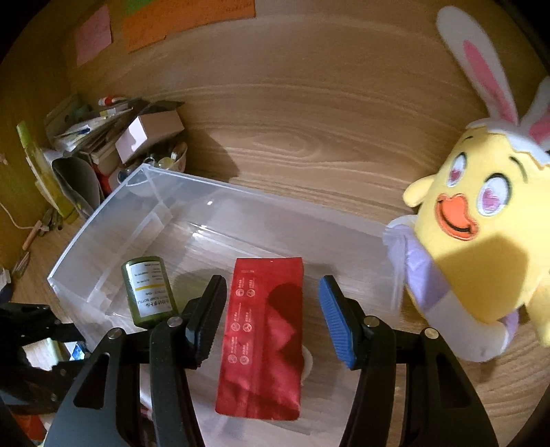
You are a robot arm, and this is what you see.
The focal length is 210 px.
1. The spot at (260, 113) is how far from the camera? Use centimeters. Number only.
21.6
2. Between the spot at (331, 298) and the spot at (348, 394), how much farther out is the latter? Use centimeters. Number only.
3.0
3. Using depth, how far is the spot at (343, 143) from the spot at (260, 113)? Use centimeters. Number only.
9.9
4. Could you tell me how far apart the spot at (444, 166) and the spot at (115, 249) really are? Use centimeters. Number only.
33.4
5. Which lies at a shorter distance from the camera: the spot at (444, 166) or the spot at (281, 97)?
spot at (444, 166)
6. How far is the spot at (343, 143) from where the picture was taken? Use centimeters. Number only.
20.9
